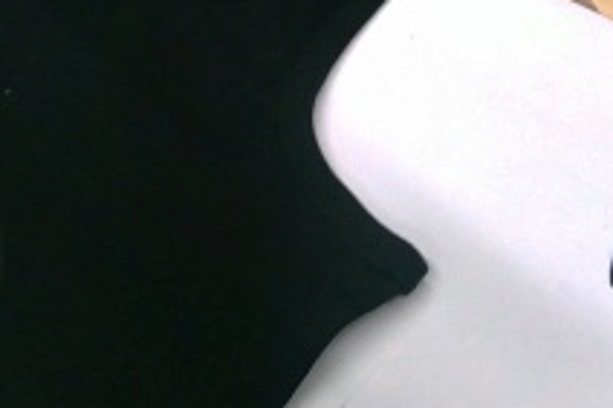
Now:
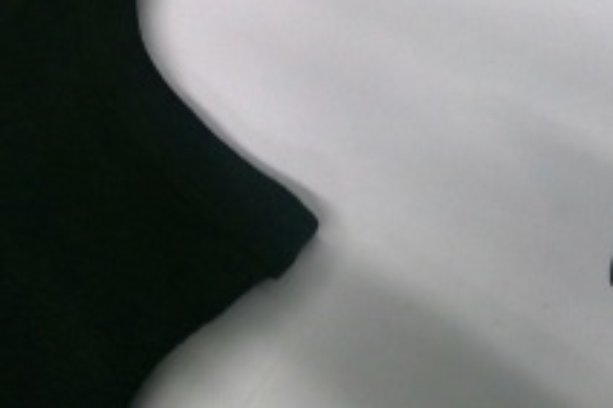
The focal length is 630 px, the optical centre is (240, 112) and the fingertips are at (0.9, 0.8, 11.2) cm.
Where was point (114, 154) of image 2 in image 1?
[299, 209]
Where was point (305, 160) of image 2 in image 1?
[413, 233]
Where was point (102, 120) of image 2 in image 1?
[292, 187]
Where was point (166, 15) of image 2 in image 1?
[329, 132]
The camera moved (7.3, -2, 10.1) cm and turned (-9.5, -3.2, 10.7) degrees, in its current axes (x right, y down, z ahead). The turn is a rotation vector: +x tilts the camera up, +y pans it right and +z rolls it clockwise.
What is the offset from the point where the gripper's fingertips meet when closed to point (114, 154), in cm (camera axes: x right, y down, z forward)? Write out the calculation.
Same point in image 1: (299, 209)
Lens distortion: small
With the camera's turn undone = (299, 209) rotated by (9.5, 3.2, -10.7) degrees = (341, 89)
Disparity in x = 341 − 114 = 227 px
Pixels from centre = 341 − 240 = 101 px
Depth = (focal length × move right − pixels from centre × move ahead) / disparity = (630 × 7.3 − 101 × 10.1) / 227 = (4599 − 1020.1) / 227 = 3578.9 / 227 = 15.8 cm
Right of the camera = (x − centre x) × depth / focal length = (114 − 240) × 15.8 / 630 = -3.2 cm
Down from the camera = (y − centre y) × depth / focal length = (154 − 112) × 15.8 / 630 = 1.1 cm
From the fingertips = (right, down, depth) − fingertips = (-3.2, 1.1, 15.8) − (0.9, 0.8, 11.2) = (-4.1, 0.3, 4.6) cm
Between the fingers? no
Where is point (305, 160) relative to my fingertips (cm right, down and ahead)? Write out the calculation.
Same point in image 1: (413, 233)
Lens distortion: small
With the camera's turn undone = (413, 233) rotated by (9.5, 3.2, -10.7) degrees = (459, 91)
Disparity in x = 459 − 305 = 154 px
Pixels from centre = 459 − 240 = 219 px
Depth = (focal length × move right − pixels from centre × move ahead) / disparity = (630 × 7.3 − 219 × 10.1) / 154 = (4599 − 2211.9) / 154 = 2387.1 / 154 = 15.5 cm
Right of the camera = (x − centre x) × depth / focal length = (305 − 240) × 15.5 / 630 = 1.6 cm
Down from the camera = (y − centre y) × depth / focal length = (160 − 112) × 15.5 / 630 = 1.2 cm
From the fingertips = (right, down, depth) − fingertips = (1.6, 1.2, 15.5) − (0.9, 0.8, 11.2) = (0.7, 0.4, 4.3) cm
Between the fingers? no
